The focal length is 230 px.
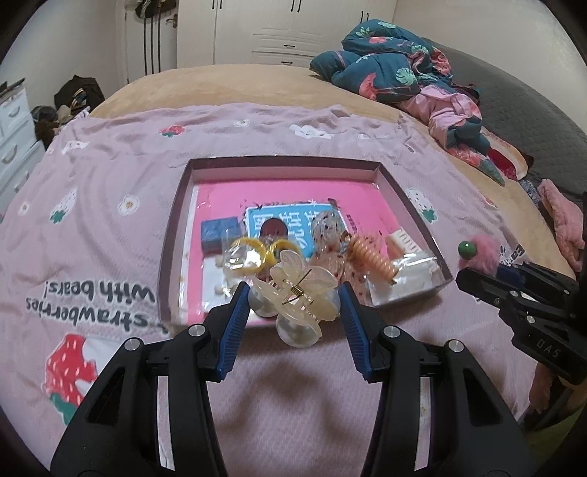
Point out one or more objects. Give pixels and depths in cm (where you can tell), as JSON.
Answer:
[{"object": "spotted scrunchie", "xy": [328, 229], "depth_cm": 22.8}, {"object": "pink strawberry blanket", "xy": [110, 206], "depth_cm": 23.9}, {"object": "blue case", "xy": [218, 233], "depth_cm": 22.0}, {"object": "bag", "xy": [246, 255], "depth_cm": 20.6}, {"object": "shallow brown box", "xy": [286, 164], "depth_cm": 32.1}, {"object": "orange spiral tie", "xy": [372, 257]}]

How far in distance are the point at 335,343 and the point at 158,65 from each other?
3.308 metres

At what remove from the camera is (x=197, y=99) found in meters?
0.574

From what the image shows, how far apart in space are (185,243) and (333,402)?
8.79 inches

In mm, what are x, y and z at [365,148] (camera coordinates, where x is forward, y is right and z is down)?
(441, 154, -183)

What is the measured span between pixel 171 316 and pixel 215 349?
0.126 metres

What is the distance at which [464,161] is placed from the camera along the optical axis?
2.007ft

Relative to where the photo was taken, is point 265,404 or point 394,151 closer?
point 265,404

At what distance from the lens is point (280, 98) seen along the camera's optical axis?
0.649 meters

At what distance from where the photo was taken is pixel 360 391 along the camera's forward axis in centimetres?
16.1

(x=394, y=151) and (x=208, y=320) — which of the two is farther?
(x=394, y=151)

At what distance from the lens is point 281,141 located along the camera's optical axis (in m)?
0.397

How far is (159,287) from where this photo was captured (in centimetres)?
16.3

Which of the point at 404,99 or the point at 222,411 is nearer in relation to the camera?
the point at 222,411

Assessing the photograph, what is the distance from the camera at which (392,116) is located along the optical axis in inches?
28.91

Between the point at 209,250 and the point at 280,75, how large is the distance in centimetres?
109.9

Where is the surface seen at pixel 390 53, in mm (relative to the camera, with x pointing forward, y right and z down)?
(777, 487, -898)

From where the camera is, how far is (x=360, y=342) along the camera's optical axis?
7.6 centimetres
